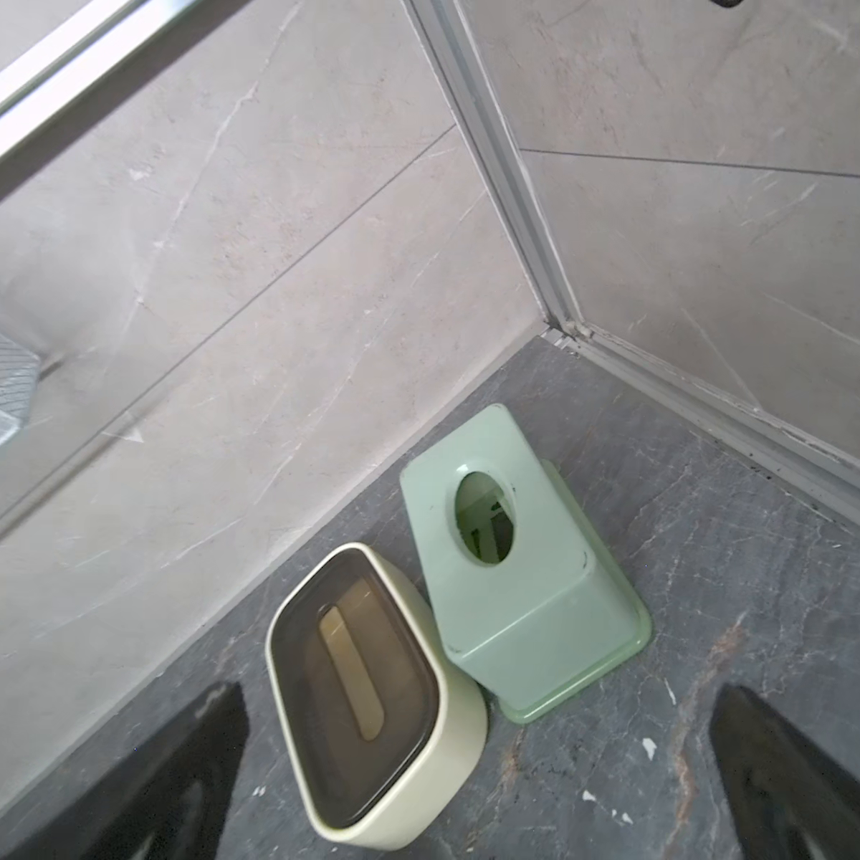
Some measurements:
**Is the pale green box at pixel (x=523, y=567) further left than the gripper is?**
No

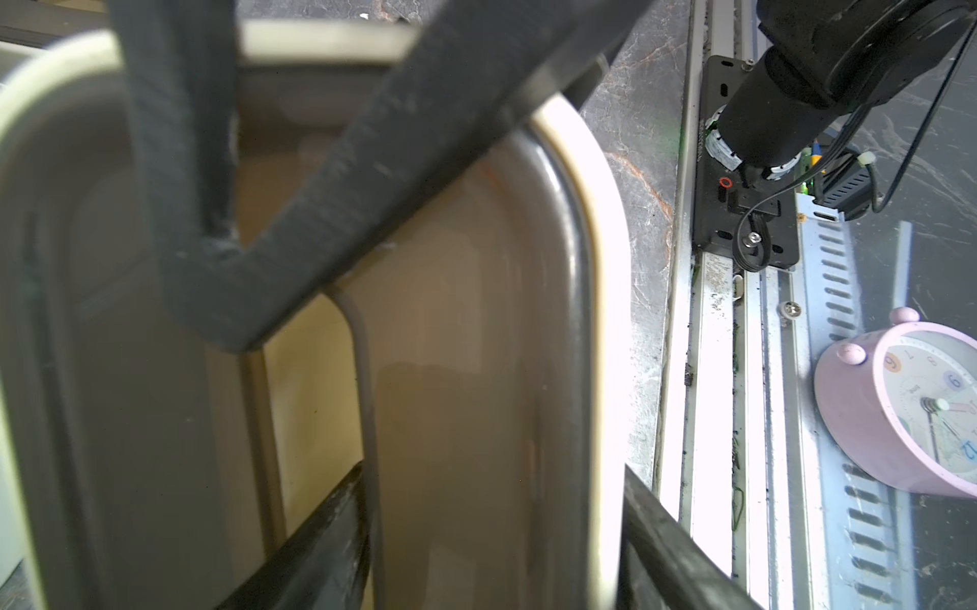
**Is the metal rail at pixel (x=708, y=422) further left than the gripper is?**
No

